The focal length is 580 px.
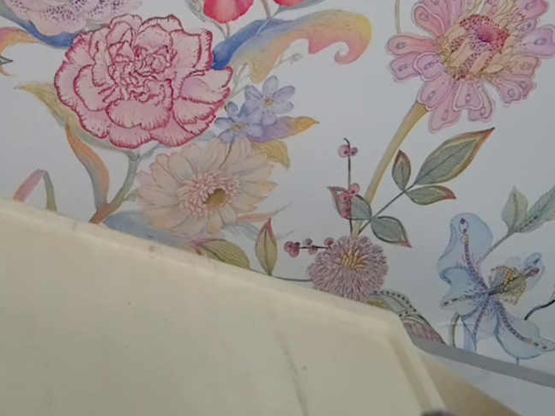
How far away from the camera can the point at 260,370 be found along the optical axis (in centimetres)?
21.9

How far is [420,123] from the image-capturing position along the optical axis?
0.60 meters

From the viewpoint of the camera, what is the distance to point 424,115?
1.969 feet

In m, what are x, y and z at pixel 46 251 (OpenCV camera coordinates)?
(-0.084, 0.015, 0.201)

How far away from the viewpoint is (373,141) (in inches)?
23.76

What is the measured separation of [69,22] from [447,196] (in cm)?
42.2

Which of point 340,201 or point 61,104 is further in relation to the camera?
point 340,201

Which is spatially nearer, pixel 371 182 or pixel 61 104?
pixel 61 104

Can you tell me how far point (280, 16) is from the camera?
50.6 cm

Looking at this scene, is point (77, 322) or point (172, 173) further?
point (172, 173)

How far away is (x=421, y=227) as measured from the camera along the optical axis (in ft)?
2.23

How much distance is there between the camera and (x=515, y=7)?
1.824 feet

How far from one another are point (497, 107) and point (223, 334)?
1.554 feet

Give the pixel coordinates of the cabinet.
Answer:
[123,335]

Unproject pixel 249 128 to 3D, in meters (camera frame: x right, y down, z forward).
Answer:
(-0.030, -0.073, 0.560)

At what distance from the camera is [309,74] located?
0.55 meters

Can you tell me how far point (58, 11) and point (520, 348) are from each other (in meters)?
0.66

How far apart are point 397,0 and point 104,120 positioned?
0.916 ft
